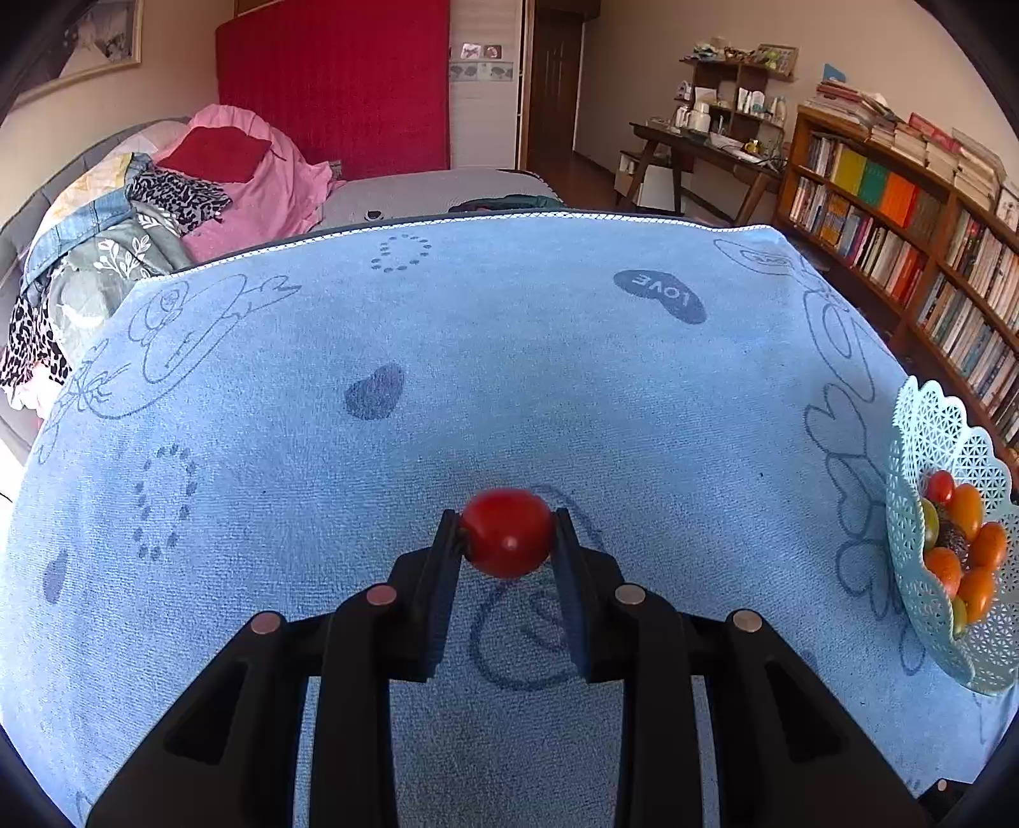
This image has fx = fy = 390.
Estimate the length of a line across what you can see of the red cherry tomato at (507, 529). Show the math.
Real span ~ 2.8 cm
Endpoints: (507, 488), (507, 579)
Span in pixels = 579 - 488 = 91 px
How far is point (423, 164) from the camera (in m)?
2.364
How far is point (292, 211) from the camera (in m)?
1.200
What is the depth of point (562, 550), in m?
0.098
